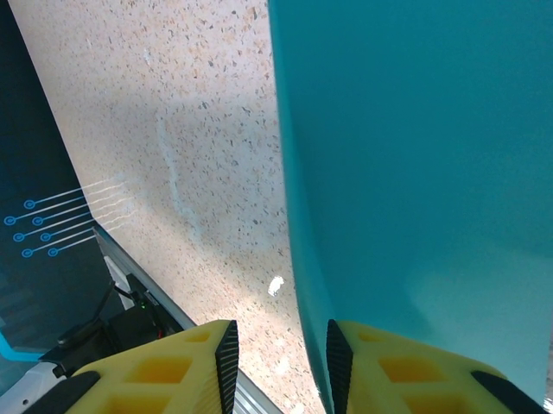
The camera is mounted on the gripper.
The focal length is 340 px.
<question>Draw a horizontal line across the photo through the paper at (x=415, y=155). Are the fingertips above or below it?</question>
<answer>below</answer>
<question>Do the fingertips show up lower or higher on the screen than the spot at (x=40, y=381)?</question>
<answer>higher</answer>
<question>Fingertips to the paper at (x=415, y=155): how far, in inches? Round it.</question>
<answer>around 3 in</answer>
